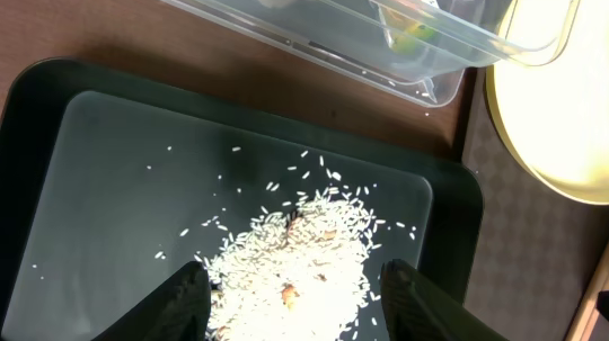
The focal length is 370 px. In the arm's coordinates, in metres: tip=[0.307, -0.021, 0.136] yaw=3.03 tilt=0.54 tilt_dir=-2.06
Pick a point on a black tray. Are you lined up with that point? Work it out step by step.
Black tray: at (81, 211)
Where the gripper would land: (240, 212)
Offset right in the image ≈ -0.094 m
Offset up in the image ≈ 0.003 m
Image right, in the arm's axes = (cos(yaw), sin(yaw)) = (cos(3.03), sin(3.03)) = (-0.994, 0.111)
Image up, in the arm's axes = (-sin(yaw), cos(yaw)) = (-0.111, -0.994)
Move = offset right · image right + offset up · image up = -0.094 · (-0.994, 0.111) + 0.003 · (-0.111, -0.994) = (0.093, -0.013) m
New position = tip + move = (0.307, -0.021) + (0.093, -0.013) = (0.400, -0.034) m
Length of the move = √(0.093² + (-0.013)²) = 0.094 m
Lined up (within 0.02 m)? 0.094 ≥ 0.02, so no
